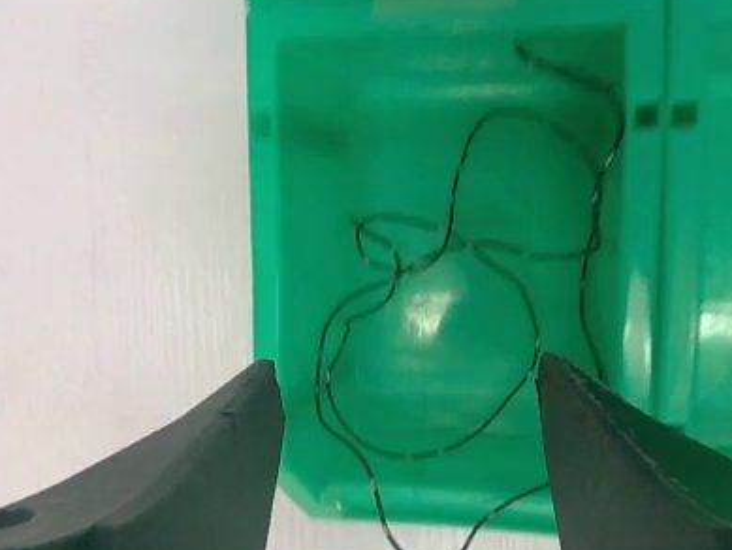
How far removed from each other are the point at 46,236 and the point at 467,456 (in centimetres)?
20.9

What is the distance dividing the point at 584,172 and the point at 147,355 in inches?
7.92

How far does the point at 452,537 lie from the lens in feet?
0.99

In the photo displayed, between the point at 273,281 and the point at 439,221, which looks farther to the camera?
the point at 439,221

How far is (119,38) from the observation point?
0.32m

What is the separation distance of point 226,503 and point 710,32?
172mm

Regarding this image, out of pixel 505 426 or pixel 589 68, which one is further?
pixel 505 426

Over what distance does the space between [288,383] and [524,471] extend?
95 millimetres

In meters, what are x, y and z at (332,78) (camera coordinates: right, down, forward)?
(-0.011, -0.065, 0.246)

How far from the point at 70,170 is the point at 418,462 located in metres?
0.20

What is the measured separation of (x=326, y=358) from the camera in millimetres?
268

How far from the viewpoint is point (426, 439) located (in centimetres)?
29.0

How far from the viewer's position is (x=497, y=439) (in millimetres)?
288

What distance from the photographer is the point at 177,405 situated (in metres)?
0.33

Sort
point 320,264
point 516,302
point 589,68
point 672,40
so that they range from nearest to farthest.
point 672,40 → point 589,68 → point 320,264 → point 516,302

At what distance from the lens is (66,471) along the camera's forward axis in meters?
0.35

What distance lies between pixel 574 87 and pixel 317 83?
0.10 metres

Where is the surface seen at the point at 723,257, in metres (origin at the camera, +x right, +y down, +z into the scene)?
(0.133, -0.007, 0.263)

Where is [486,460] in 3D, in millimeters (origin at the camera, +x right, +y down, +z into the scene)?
(46, 70, 274)

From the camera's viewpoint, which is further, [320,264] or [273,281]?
[320,264]

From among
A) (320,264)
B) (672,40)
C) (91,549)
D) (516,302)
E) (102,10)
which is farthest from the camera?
(102,10)

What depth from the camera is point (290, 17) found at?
21.9cm

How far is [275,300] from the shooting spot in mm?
229
